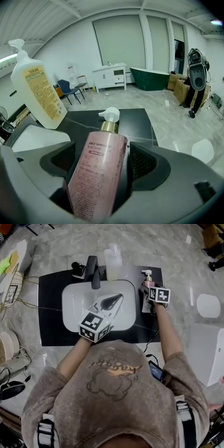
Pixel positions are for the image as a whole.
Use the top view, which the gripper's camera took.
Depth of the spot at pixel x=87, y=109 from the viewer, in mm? 1561
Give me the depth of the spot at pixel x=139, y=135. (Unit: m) 0.154
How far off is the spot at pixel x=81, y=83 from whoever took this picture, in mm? 2107
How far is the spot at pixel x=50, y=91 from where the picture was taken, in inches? 5.8
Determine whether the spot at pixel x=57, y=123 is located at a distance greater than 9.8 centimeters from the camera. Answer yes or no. yes
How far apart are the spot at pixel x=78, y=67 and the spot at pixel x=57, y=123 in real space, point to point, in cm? 285.4
